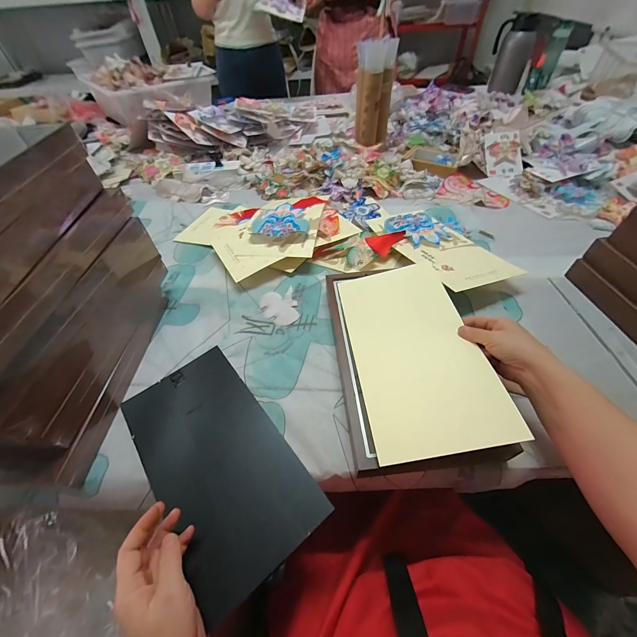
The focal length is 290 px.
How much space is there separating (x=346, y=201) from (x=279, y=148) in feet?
1.490

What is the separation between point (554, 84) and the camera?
1.468m

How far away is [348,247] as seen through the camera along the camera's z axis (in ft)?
2.200

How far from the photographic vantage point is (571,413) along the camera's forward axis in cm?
32.4

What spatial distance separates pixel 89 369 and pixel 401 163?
966 mm

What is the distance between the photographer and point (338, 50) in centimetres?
148.5

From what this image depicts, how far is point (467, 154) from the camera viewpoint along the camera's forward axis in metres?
0.884

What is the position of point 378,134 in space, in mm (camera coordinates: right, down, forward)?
(209, -646, 1019)

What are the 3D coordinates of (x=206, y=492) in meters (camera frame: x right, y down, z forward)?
(-0.147, 0.229, 0.383)

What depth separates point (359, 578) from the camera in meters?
0.426

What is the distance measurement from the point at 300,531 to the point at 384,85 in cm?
116.5

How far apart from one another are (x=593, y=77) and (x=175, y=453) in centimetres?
206.2

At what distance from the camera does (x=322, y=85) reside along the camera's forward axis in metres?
1.700

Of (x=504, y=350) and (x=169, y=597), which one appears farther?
(x=504, y=350)

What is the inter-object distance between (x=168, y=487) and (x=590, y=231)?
1001mm

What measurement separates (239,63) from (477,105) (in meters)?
1.359

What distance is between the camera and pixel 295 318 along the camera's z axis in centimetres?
55.9

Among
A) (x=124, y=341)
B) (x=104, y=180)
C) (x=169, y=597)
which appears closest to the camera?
(x=169, y=597)

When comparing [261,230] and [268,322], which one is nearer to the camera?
[268,322]

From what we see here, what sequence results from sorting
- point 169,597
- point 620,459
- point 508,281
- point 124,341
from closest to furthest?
point 169,597 < point 620,459 < point 124,341 < point 508,281

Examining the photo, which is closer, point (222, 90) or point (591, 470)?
point (591, 470)

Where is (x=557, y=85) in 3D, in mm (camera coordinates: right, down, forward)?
(1198, -1170, 1458)

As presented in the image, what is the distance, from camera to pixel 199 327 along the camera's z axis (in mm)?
559
